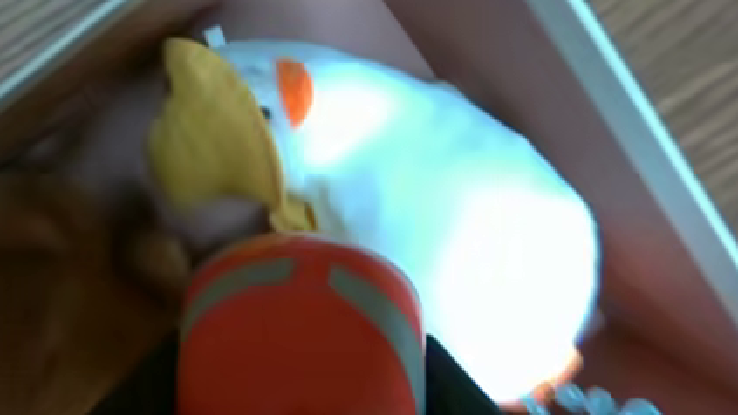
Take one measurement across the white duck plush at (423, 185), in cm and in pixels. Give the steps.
Actual span ≈ 11.5 cm
Endpoints: (275, 42), (578, 336)
Span in the image = √((578 − 275)² + (336 − 42)²) = 422 px
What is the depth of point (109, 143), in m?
0.172
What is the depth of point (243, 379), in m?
0.068
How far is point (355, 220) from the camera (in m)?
0.143
